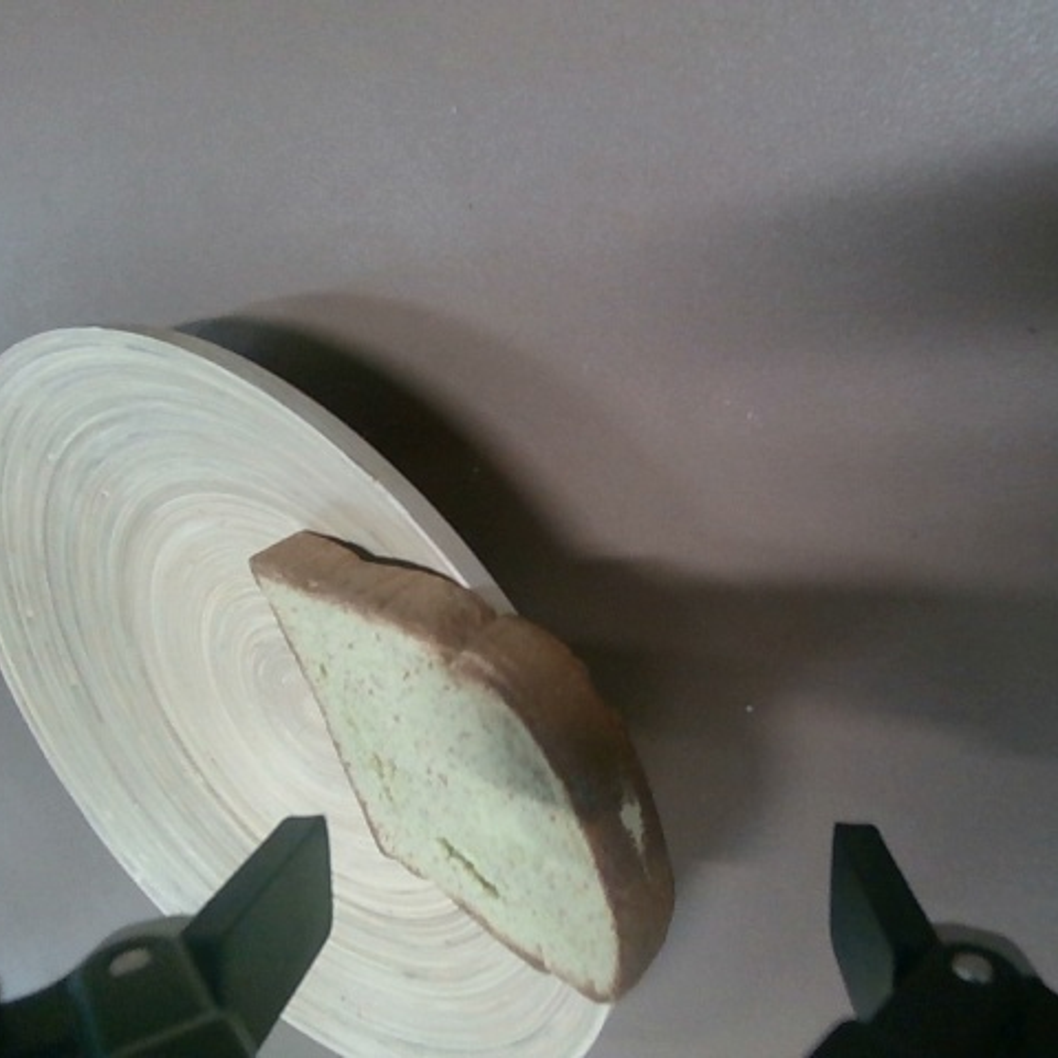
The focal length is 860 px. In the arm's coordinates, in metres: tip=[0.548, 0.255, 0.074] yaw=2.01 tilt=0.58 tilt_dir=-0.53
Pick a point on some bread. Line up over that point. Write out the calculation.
Bread: at (474, 761)
Spot straight below the gripper: (642, 774)
Gap right in the image ≈ -0.044 m
Gap up in the image ≈ -0.011 m
Image right, in the arm's axes = (cos(yaw), sin(yaw)) = (cos(2.01), sin(2.01)) = (-0.425, 0.905)
Image up, in the arm's axes = (-sin(yaw), cos(yaw)) = (-0.905, -0.425)
Move = gap right · image right + gap up · image up = -0.044 · (-0.425, 0.905) + (-0.011) · (-0.905, -0.425) = (0.029, -0.035) m
Goal = tip + move = (0.548, 0.255) + (0.029, -0.035) = (0.577, 0.220) m
Length of the move = √(0.029² + (-0.035)²) = 0.045 m
Lined up already (within 0.02 m)? 0.045 ≥ 0.02, so no
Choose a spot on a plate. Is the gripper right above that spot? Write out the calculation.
Plate: at (113, 552)
Spot straight below the gripper: (642, 774)
Gap right in the image ≈ -0.246 m
Gap up in the image ≈ -0.017 m (measured in the arm's xy plane; from this camera angle, the point appears above the landing spot)
Image right, in the arm's axes = (cos(yaw), sin(yaw)) = (cos(2.01), sin(2.01)) = (-0.425, 0.905)
Image up, in the arm's axes = (-sin(yaw), cos(yaw)) = (-0.905, -0.425)
Move = gap right · image right + gap up · image up = -0.246 · (-0.425, 0.905) + (-0.017) · (-0.905, -0.425) = (0.120, -0.215) m
Goal = tip + move = (0.548, 0.255) + (0.120, -0.215) = (0.668, 0.040) m
Length of the move = √(0.120² + (-0.215)²) = 0.246 m
Lined up (within 0.02 m)? 0.246 ≥ 0.02, so no
